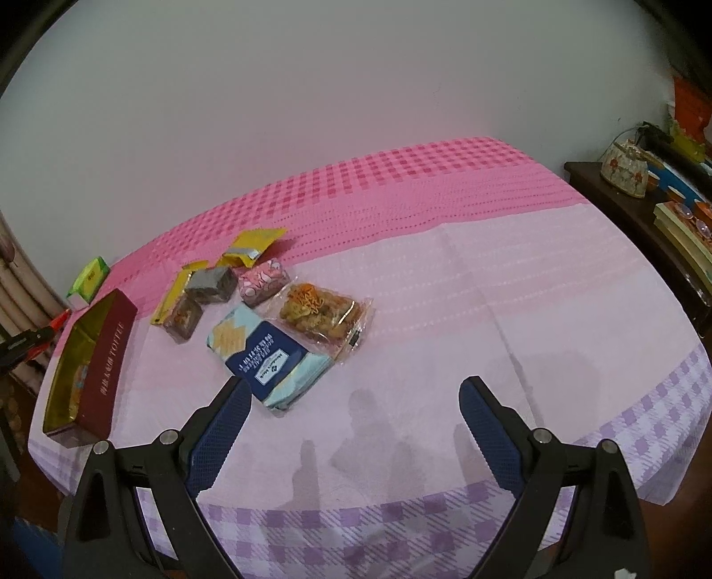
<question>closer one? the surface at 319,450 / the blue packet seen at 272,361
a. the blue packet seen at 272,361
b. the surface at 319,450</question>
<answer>b</answer>
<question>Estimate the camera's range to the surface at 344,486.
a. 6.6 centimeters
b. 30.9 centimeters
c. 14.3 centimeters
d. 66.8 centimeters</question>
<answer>c</answer>
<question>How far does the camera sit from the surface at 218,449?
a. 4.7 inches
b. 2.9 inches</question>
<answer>b</answer>
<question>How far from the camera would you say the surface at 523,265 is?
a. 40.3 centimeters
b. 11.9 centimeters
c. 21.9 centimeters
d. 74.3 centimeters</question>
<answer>c</answer>
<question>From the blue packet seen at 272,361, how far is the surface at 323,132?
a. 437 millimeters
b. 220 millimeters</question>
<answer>a</answer>
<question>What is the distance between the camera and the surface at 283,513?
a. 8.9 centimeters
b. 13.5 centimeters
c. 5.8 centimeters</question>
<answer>b</answer>
